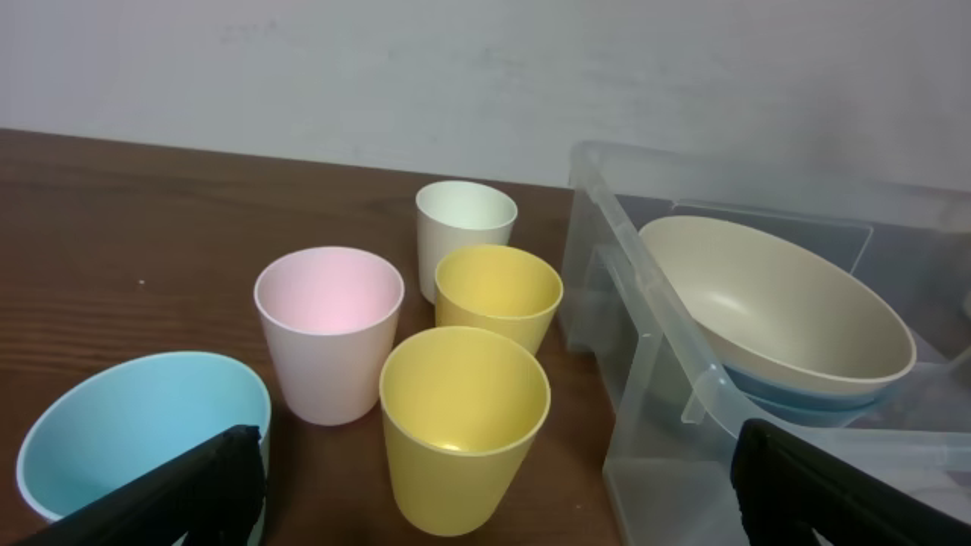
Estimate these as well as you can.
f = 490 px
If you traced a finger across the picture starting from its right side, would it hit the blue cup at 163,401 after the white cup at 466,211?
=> yes
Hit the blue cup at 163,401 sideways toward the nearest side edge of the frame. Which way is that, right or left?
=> left
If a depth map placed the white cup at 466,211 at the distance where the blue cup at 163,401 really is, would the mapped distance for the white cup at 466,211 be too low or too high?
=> too low
